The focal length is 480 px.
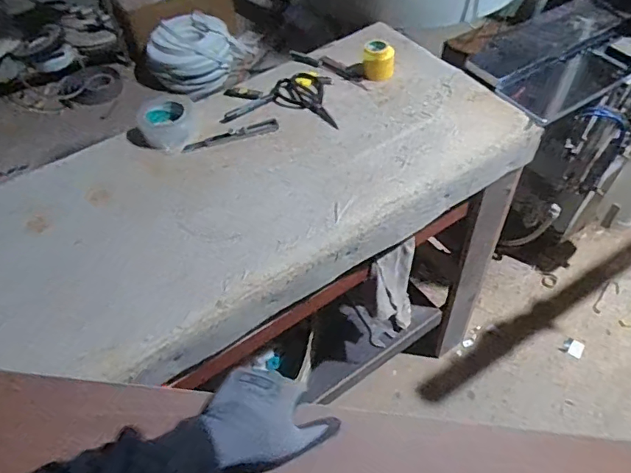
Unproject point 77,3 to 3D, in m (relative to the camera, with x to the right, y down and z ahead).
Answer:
(-1.098, -1.080, 2.276)

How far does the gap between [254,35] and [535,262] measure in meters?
1.89

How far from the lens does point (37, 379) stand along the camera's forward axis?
526 mm

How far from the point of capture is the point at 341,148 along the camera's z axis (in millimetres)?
929

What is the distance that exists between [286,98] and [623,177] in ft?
3.53

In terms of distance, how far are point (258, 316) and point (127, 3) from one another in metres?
2.25

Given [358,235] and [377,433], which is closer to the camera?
[377,433]

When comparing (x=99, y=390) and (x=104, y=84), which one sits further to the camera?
(x=104, y=84)

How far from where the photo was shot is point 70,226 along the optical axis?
90.4 centimetres

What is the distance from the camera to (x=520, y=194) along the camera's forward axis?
5.159 ft

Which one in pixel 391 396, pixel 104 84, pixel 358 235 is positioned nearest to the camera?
pixel 358 235

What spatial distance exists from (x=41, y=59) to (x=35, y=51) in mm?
52

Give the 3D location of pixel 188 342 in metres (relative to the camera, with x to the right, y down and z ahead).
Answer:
(-0.191, 0.160, 0.731)

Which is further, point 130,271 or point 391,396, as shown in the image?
point 391,396

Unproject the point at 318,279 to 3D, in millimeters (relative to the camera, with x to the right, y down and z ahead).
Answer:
(6, 73, 815)

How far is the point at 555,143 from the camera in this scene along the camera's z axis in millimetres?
1167

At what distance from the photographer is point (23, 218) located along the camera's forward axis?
889 mm

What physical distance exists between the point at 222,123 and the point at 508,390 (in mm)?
1268

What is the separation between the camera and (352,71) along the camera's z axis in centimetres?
106.2

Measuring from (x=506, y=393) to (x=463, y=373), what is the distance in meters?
0.15

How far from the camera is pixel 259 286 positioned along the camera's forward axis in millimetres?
752

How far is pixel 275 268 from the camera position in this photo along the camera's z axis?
76.3cm

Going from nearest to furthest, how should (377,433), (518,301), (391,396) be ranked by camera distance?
(377,433) < (391,396) < (518,301)
